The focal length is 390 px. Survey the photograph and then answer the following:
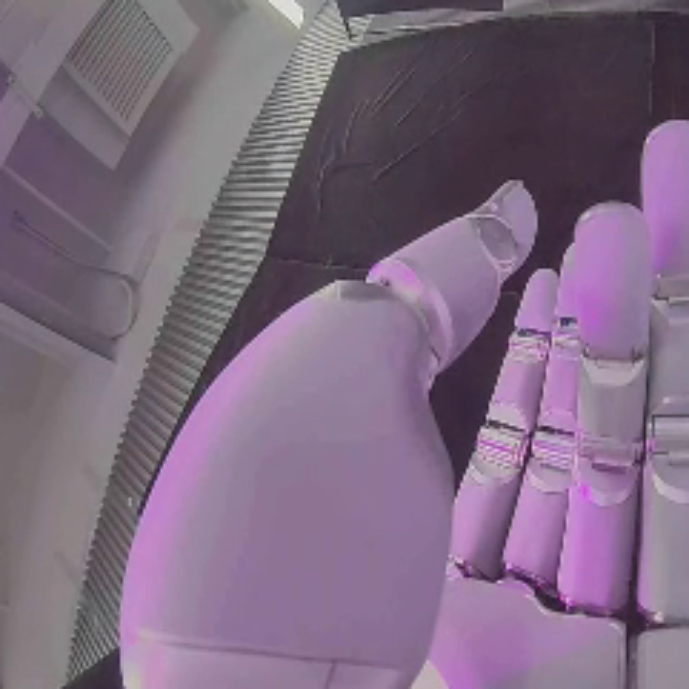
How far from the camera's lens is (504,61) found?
0.949 metres

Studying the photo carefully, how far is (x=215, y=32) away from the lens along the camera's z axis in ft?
6.862

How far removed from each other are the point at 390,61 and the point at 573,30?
2.066 feet

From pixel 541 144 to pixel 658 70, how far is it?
37.1cm

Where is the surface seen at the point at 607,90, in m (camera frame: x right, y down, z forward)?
(0.632, -0.524, 0.744)

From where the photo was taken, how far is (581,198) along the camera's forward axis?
0.723 meters

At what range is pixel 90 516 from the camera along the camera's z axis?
5.278 feet

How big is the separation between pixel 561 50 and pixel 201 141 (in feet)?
5.613

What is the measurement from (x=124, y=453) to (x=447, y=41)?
1812 mm

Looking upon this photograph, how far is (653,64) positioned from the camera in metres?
0.683

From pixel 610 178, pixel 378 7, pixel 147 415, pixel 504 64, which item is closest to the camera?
pixel 610 178

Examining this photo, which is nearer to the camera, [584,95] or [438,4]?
[584,95]

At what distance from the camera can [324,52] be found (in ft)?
5.100

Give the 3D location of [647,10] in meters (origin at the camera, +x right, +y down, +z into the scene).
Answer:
(0.811, -0.783, 0.720)

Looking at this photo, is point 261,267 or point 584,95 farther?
point 261,267

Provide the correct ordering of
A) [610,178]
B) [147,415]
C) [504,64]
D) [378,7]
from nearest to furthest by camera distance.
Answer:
[610,178], [504,64], [378,7], [147,415]

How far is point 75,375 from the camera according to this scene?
1706 millimetres

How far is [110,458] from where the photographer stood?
5.404ft

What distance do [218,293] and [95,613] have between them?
4.269 feet

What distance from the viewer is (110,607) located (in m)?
1.387

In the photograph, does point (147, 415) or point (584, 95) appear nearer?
point (584, 95)

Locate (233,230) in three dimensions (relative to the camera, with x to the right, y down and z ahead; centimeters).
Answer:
(-45.0, -36.0, 151.9)

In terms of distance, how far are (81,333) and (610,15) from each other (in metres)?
2.424
